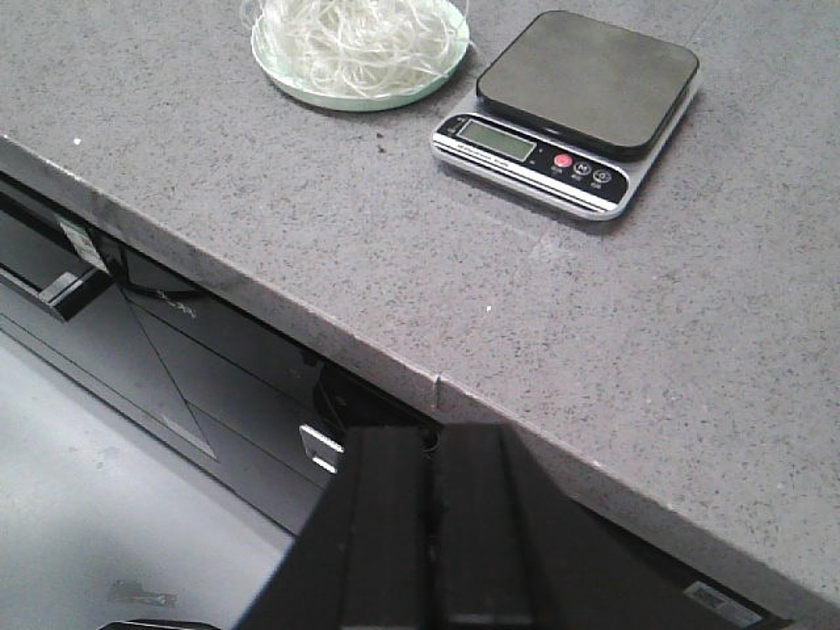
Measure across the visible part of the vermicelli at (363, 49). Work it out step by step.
Actual size ≈ 15.9 cm
Edges: (265, 49), (461, 49)
Apparent size = 461 − 265 = 196 px
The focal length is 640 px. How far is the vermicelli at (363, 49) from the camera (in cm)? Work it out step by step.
Depth = focal length × actual size ÷ apparent size = 640 × 15.9 ÷ 196 = 51.9 cm
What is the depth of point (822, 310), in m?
0.402
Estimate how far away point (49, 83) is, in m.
0.539
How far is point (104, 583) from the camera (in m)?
1.118
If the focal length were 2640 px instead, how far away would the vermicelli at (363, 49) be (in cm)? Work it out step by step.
Depth = focal length × actual size ÷ apparent size = 2640 × 15.9 ÷ 196 = 214.2 cm
